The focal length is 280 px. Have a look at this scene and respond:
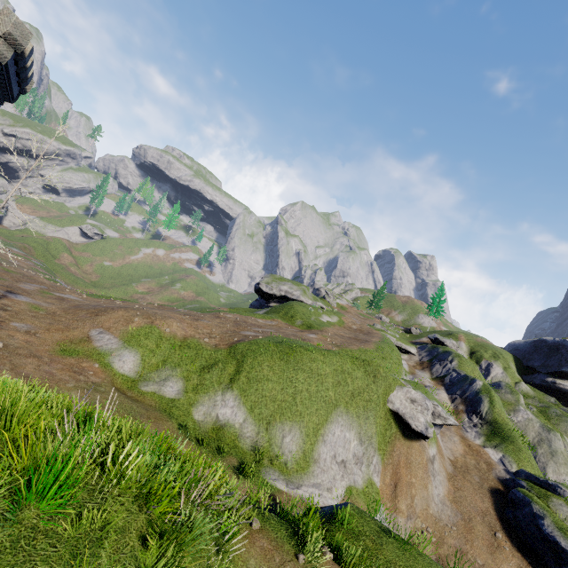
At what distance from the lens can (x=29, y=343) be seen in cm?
1415

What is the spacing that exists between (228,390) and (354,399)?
8.28 metres

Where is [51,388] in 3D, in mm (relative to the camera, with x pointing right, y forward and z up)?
(-9615, 11766, -4320)

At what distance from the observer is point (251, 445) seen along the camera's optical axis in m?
15.3

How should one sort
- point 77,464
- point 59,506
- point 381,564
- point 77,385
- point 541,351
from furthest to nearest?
point 541,351 → point 77,385 → point 381,564 → point 77,464 → point 59,506

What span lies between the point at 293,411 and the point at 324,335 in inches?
525

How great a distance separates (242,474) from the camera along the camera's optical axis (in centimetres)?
1273

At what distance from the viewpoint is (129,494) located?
5.03 m

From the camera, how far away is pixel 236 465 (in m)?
13.4

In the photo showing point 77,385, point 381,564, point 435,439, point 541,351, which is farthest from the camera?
point 541,351

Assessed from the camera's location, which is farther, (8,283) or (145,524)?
(8,283)

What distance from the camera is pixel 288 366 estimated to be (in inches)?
744

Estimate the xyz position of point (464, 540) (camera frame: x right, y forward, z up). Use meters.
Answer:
(10.11, 15.89, -14.38)

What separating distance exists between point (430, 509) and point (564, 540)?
6.48 m

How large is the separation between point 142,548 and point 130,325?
15838 millimetres

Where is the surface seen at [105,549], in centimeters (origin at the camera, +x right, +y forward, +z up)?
(-262, 417, -390)

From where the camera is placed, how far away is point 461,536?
52.7 ft

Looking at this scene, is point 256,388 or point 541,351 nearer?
point 256,388

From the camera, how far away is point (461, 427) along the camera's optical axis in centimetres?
2555

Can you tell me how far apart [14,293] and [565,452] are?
5304 cm

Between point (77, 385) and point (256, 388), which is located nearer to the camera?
point (77, 385)

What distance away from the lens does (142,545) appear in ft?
14.8

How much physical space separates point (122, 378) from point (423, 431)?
18219 mm
